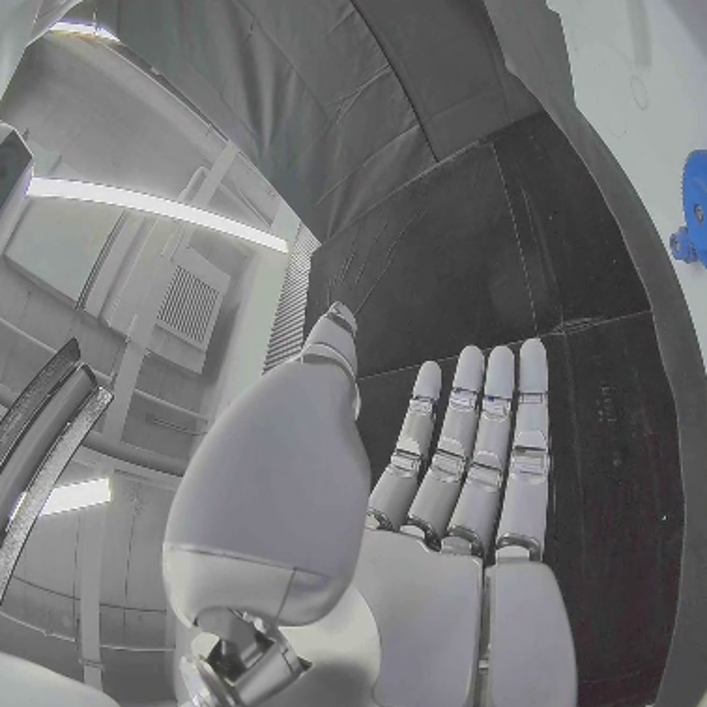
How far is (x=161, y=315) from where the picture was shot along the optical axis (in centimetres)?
157.5

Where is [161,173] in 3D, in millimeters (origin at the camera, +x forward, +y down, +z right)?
(1579, -1243, -1573)

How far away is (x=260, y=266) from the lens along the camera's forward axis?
2033 millimetres

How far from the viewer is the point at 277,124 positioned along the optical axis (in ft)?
3.06

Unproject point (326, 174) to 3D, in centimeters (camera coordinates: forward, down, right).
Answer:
(109.1, -67.3, -12.3)

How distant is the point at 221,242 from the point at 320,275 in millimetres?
1357

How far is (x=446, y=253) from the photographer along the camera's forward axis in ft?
2.59

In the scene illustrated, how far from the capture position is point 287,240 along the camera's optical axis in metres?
1.85

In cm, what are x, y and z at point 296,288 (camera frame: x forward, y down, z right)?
(141.7, -29.8, -32.4)

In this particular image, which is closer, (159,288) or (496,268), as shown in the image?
(496,268)

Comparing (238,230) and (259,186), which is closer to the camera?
(238,230)

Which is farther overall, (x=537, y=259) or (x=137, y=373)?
(x=137, y=373)

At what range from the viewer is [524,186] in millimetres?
645

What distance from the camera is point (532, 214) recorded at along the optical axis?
2.022 ft

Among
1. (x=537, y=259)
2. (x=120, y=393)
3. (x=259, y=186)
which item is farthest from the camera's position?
(x=259, y=186)

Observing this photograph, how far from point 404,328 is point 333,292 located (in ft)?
1.38

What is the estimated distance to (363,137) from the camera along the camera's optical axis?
3.078 feet

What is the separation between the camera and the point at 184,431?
168.3cm

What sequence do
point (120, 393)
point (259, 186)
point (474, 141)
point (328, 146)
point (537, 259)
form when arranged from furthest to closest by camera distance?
point (259, 186)
point (120, 393)
point (328, 146)
point (474, 141)
point (537, 259)

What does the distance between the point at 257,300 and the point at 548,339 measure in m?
1.88

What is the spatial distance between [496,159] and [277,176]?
3.157 feet

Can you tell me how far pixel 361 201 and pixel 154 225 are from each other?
171.4 cm

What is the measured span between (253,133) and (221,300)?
1303mm
